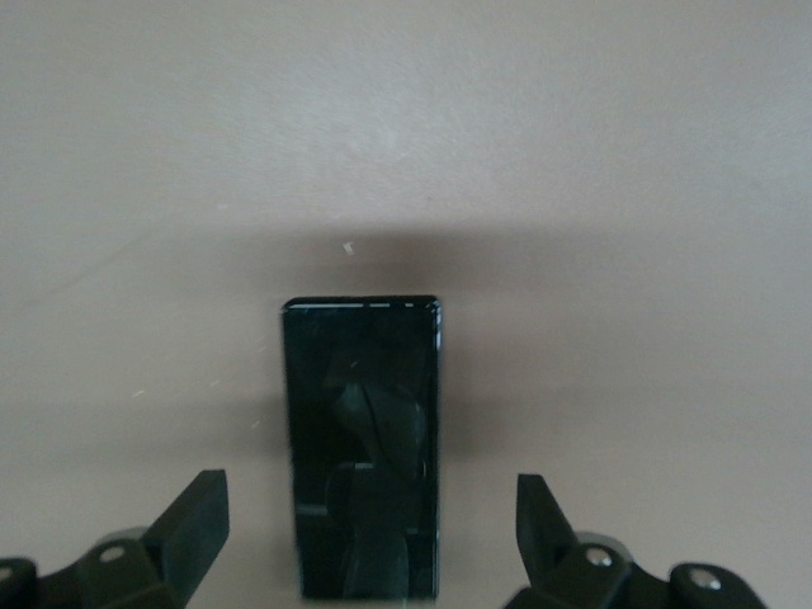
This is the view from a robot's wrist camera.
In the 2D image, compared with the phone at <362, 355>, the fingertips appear lower.
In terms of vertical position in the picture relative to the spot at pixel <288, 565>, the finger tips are further up.
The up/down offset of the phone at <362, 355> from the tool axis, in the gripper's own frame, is 33 mm up.
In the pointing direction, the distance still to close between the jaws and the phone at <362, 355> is 53 mm.
